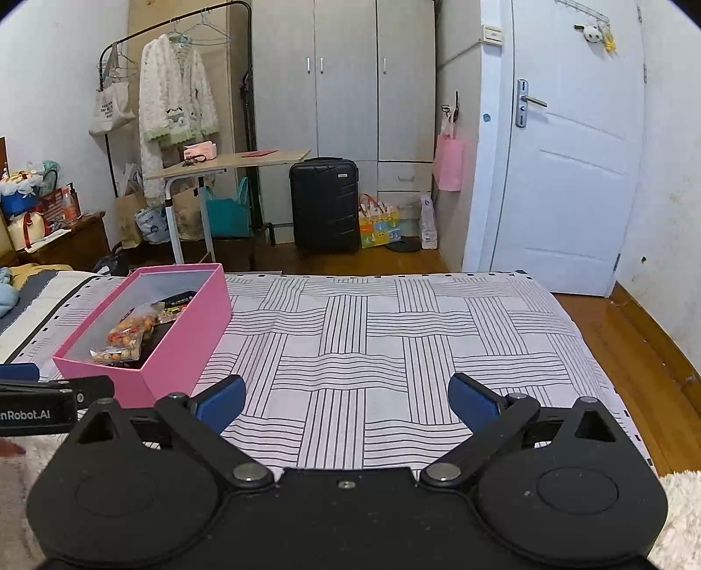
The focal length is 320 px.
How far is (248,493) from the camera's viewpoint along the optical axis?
0.169 ft

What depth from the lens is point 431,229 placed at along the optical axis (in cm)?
192.8

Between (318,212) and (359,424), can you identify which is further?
(318,212)

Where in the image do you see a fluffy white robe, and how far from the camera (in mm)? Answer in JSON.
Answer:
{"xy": [177, 109], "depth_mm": 1301}

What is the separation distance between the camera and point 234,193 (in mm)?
1876

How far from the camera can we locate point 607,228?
1288 mm

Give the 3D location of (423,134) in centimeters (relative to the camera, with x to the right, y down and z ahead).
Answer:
(48.2, -102.4, 176.0)

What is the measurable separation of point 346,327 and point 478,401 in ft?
1.543

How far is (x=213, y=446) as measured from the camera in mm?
65

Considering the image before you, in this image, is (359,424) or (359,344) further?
(359,344)

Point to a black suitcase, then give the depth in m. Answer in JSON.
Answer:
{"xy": [324, 203], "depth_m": 1.718}

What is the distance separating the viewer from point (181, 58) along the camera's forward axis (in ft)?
3.979

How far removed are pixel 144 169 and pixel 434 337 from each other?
1573 millimetres

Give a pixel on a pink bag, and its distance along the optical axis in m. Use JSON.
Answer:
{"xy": [448, 162], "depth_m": 1.425}

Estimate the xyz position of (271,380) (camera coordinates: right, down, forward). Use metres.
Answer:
(-0.107, 0.114, 0.469)

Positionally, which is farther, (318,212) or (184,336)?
(318,212)

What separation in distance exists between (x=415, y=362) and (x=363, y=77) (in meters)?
1.743

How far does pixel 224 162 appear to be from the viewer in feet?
3.604

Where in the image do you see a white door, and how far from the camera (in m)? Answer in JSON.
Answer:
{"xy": [574, 175], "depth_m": 1.183}

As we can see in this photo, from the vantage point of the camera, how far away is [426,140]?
70.04 inches

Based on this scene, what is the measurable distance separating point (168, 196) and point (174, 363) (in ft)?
3.069
